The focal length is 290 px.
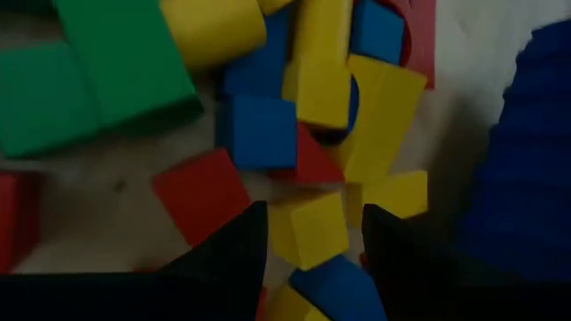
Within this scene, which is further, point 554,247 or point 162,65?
point 554,247

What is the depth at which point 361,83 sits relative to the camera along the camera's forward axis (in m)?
0.146

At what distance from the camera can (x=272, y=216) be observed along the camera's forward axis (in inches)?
5.79

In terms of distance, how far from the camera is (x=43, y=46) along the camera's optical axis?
0.289 ft

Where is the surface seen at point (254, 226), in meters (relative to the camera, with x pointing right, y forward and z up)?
(-0.009, 0.083, -0.019)

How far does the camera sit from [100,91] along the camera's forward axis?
0.090 meters

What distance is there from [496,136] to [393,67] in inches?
3.93

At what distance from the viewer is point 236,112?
12.1 cm

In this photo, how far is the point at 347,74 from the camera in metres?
0.146

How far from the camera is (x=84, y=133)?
9.5 cm

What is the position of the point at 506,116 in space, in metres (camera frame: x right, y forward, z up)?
(0.145, 0.189, 0.029)

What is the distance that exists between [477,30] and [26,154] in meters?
0.327

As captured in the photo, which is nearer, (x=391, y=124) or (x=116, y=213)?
(x=116, y=213)

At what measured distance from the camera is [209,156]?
11.5 cm

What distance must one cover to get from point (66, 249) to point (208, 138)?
0.241ft

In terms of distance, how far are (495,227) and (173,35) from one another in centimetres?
18.3

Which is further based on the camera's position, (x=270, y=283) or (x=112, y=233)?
(x=270, y=283)

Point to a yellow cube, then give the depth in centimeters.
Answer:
(307, 229), 13.7 centimeters
